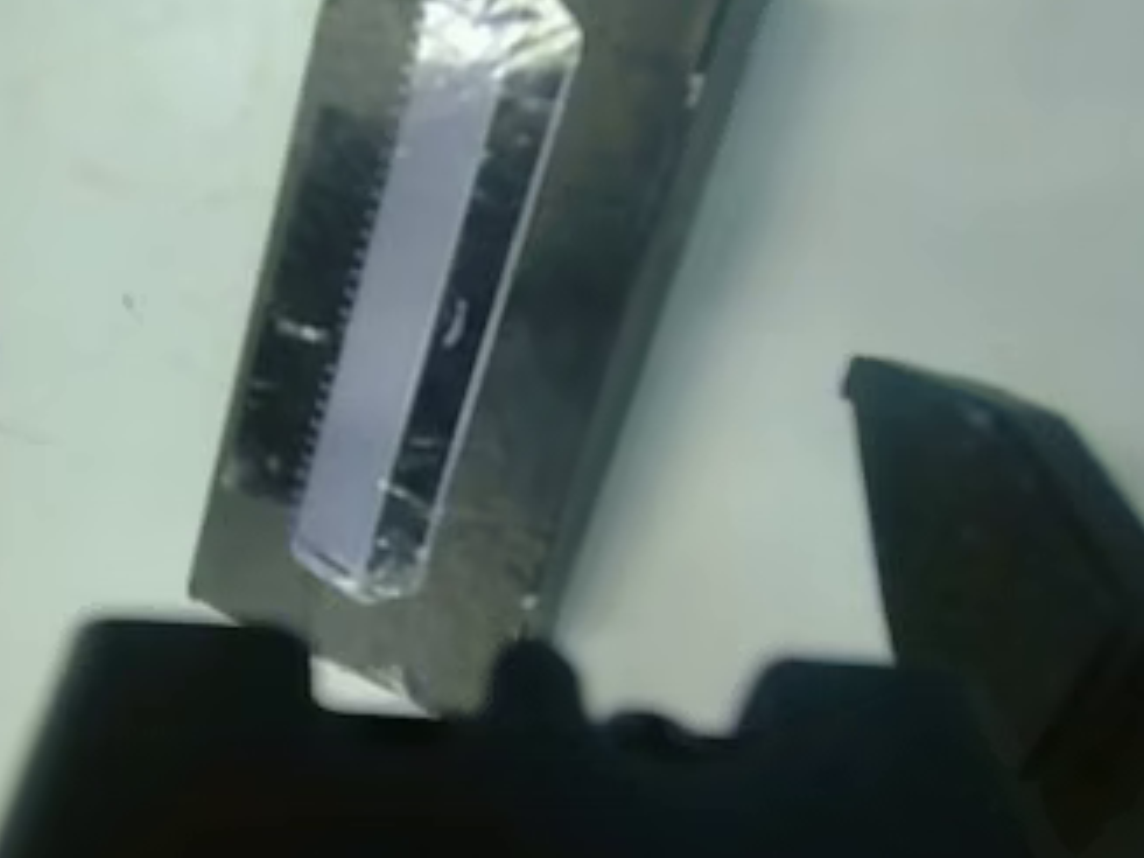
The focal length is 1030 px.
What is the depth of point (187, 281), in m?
0.197
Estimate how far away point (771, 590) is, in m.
0.166
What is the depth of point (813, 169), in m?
0.153
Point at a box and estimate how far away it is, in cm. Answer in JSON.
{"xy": [526, 43], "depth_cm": 14.4}
